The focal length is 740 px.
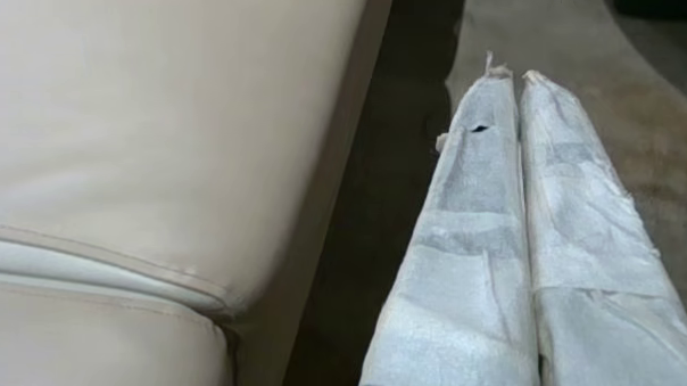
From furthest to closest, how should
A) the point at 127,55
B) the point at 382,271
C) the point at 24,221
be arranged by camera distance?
the point at 382,271, the point at 127,55, the point at 24,221

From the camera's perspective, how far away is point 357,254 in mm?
958

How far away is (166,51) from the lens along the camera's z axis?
1.724ft

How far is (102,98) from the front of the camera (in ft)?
1.609

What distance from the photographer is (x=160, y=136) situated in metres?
0.474

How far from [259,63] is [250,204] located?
12.7cm

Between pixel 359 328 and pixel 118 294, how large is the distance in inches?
19.98

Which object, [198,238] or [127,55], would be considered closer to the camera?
[198,238]

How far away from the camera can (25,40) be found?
522 mm

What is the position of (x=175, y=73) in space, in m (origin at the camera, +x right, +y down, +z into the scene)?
(-0.111, -0.081, 0.512)

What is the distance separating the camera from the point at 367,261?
3.117ft

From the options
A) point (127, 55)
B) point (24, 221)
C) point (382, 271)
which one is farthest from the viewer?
point (382, 271)

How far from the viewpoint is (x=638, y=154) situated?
3.640 feet

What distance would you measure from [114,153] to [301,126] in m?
0.116

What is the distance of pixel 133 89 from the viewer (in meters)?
0.499

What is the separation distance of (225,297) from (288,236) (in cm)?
5.9

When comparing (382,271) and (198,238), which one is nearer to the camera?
(198,238)

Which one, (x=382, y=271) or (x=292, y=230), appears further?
(x=382, y=271)

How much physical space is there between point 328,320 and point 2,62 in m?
0.495

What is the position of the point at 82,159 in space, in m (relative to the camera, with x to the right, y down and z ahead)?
(-0.151, -0.020, 0.457)

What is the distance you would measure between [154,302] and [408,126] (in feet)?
2.502

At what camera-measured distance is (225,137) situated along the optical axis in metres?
0.479

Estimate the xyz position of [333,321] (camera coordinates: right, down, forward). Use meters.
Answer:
(-0.008, 0.150, 0.891)
